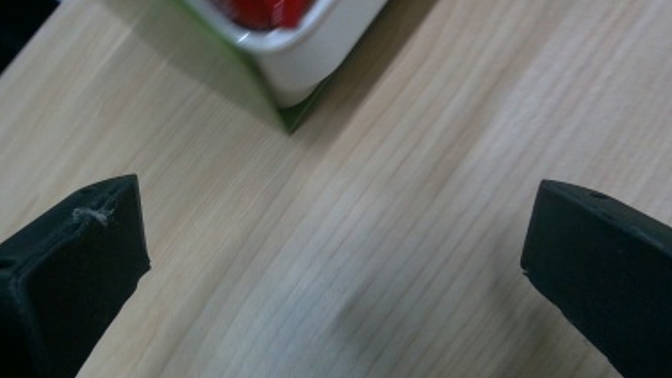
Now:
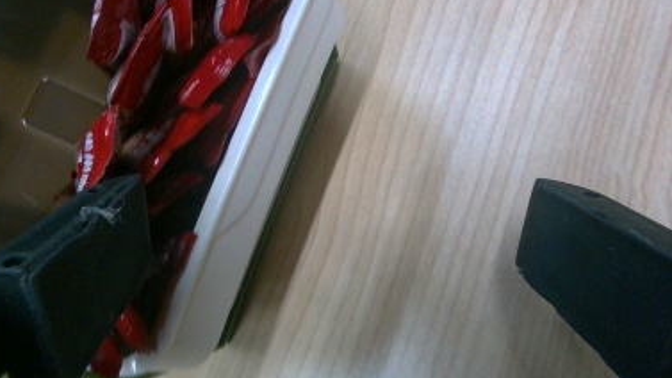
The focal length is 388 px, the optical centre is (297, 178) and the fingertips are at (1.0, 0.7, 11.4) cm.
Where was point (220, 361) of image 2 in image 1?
[279, 146]
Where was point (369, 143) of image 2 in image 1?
out of view
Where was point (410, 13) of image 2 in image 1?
out of view
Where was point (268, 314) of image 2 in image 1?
[341, 112]
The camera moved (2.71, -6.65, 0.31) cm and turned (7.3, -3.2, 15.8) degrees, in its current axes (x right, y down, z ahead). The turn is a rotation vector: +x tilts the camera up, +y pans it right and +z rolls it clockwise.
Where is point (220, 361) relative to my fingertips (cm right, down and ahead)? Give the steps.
Match in image 1: (279, 146)
Lens distortion: small
Corrected for the turn = (279, 146) rotated by (-7.3, 3.2, -15.8) degrees = (299, 198)
Parallax in y = 198 - 361 = -163 px
Pixels from centre = 198 - 178 = 20 px
Depth = (focal length * move down - pixels from centre * move ahead) / parallax = (388 * (-6.65) - 20 * 0.31) / (-163) = (-2580.2 - 6.2) / (-163) = -2586.4 / (-163) = 15.9 cm
Right of the camera = (x - centre x) * depth / focal length = (220 - 297) * 15.9 / 388 = -3.2 cm
Down from the camera = (y - centre y) * depth / focal length = (361 - 178) * 15.9 / 388 = 7.5 cm
From the fingertips = (right, down, depth) - fingertips = (-3.2, 7.5, 15.9) - (1.0, 0.7, 11.4) = (-4.2, 6.8, 4.5) cm
Between the fingers? no
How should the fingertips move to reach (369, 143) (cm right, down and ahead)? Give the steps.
Match in image 1: out of view, so can't triangulate
Estimated depth: about 15.8 cm
Right of the camera = (x - centre x) * depth / focal length = (369 - 297) * 15.8 / 388 = 2.9 cm
Down from the camera = (y - centre y) * depth / focal length = (143 - 178) * 15.8 / 388 = -1.4 cm
From the fingertips = (right, down, depth) - fingertips = (2.9, -1.4, 15.8) - (1.0, 0.7, 11.4) = (1.9, -2.1, 4.4) cm
Between the fingers? no
